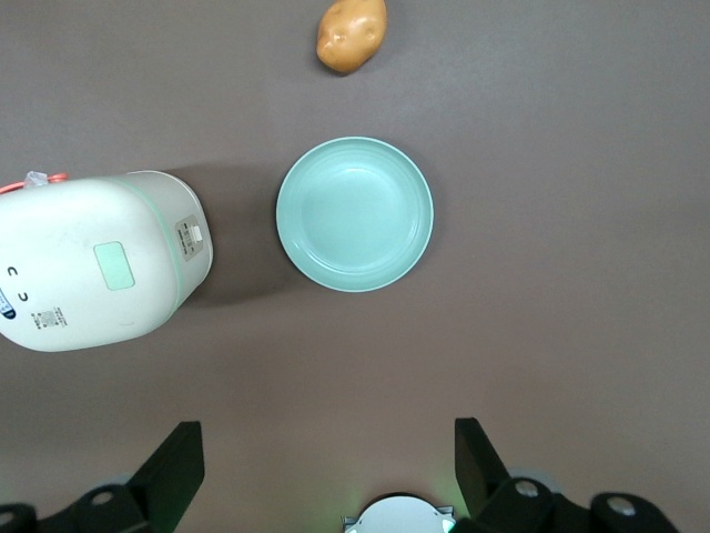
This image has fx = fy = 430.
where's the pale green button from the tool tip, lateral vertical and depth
Go 8.7 inches left, 1.4 inches up and 9.4 inches forward.
